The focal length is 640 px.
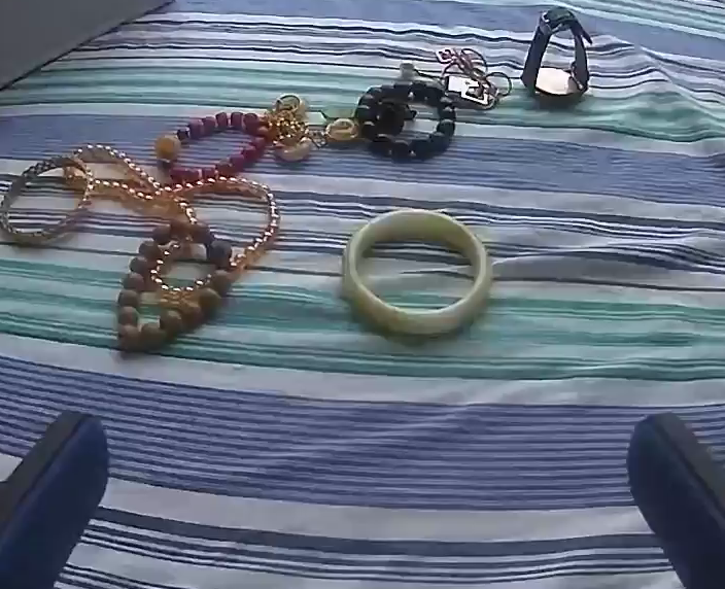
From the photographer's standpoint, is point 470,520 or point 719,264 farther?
point 719,264

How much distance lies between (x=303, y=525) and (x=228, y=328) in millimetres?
109

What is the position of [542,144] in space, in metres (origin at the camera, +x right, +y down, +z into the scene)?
(0.122, -0.100, 0.409)

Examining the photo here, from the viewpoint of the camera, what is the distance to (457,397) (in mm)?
294

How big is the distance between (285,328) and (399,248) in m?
0.08

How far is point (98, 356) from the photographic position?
30.2 cm

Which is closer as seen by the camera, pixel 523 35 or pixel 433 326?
pixel 433 326

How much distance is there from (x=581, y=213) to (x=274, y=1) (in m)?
0.34

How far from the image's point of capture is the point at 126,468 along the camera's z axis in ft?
0.87

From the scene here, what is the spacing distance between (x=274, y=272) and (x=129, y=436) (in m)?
0.12

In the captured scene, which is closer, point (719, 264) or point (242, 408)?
point (242, 408)

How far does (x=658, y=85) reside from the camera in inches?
17.48

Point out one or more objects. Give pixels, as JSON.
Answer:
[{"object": "dark-strapped wristwatch", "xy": [555, 57]}, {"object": "pale green stone bangle", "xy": [418, 274]}]

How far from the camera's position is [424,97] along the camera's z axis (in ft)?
1.43

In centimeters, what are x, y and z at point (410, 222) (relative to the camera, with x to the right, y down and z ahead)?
(2.7, -4.0, 35.2)

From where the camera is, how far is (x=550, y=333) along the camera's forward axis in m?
0.32

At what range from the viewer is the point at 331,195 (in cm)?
37.4

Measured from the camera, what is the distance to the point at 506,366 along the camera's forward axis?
1.000ft
